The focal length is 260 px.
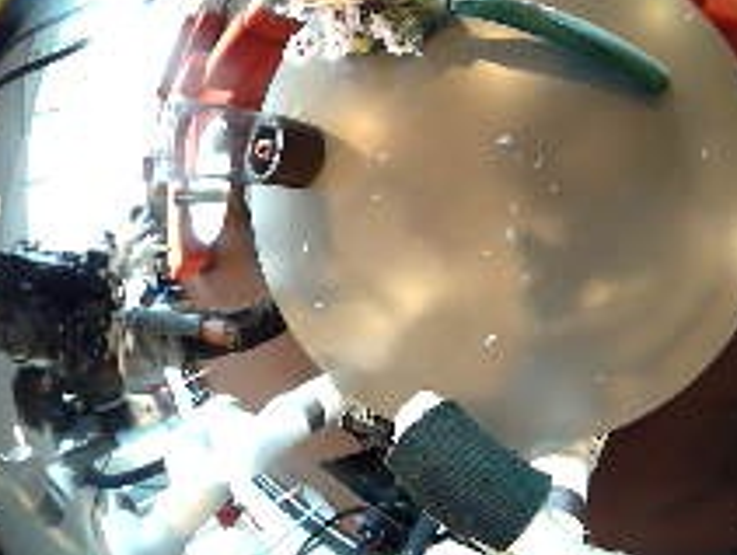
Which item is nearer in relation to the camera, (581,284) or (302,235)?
(581,284)

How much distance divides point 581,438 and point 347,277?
16.25 inches

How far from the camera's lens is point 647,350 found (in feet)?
0.562

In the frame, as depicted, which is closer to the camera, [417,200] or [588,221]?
[588,221]

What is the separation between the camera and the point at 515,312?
269 mm

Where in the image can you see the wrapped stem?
[571,40]

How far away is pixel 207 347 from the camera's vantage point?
881 millimetres

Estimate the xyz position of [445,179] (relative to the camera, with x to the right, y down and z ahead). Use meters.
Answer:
(0.091, -0.122, 0.307)

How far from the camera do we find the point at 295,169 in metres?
0.418

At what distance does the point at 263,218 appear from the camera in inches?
23.15

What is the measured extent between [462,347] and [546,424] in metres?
0.151

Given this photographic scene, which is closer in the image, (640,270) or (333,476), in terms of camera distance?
(640,270)

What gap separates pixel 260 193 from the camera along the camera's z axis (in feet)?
1.926

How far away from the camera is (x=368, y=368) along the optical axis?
43.6 cm

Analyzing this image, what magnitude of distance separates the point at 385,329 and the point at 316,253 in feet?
0.629

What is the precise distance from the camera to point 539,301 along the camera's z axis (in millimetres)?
250

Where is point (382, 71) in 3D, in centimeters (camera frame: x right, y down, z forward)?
(0.9, -31.4, 34.5)

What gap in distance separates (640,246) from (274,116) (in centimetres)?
51.5
